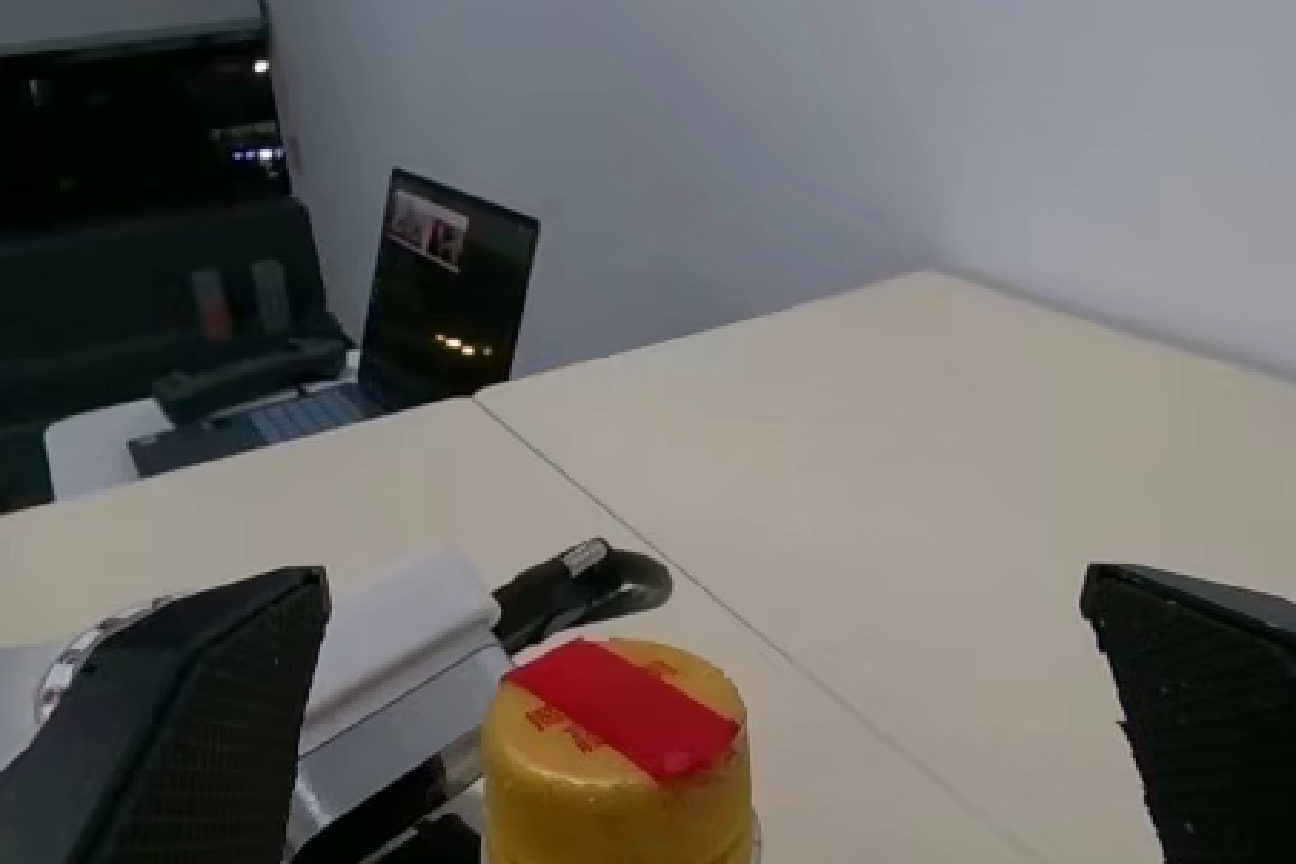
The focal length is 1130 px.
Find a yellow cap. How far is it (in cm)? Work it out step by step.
Pixel: (605, 851)
Edge pixels: (487, 796), (747, 783)
Span in pixels = √((747 − 487)² + (796 − 783)²) = 260 px
True span ≈ 2.5 cm
Depth = focal length × true span ÷ span in pixels = 1130 × 2.5 ÷ 260 = 10.9 cm
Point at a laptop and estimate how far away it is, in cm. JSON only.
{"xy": [453, 267], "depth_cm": 87.1}
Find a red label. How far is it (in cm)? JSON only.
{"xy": [613, 696], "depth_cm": 11.3}
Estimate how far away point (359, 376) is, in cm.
98.5
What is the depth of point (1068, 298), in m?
0.709
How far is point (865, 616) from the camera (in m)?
0.432
